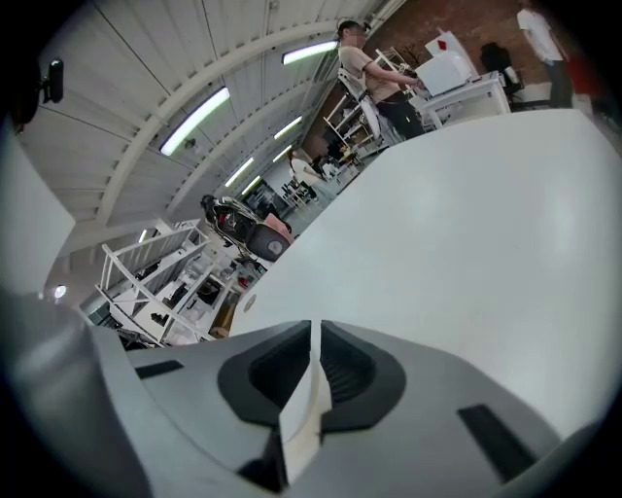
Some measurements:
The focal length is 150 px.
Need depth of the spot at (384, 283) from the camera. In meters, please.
about 0.156 meters
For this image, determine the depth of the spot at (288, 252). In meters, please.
about 0.448 meters
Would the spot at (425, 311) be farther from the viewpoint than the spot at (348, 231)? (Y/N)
N
